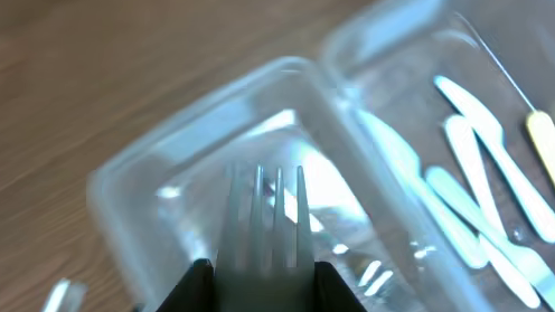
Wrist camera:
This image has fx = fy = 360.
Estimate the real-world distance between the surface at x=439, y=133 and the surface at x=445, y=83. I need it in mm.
About 50 mm, straight-line.
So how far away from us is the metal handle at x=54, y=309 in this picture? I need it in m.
0.343 m or so.
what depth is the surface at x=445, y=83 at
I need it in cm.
Roughly 35.4 cm.
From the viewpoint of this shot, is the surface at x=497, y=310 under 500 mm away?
yes
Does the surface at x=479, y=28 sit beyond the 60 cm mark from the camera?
no
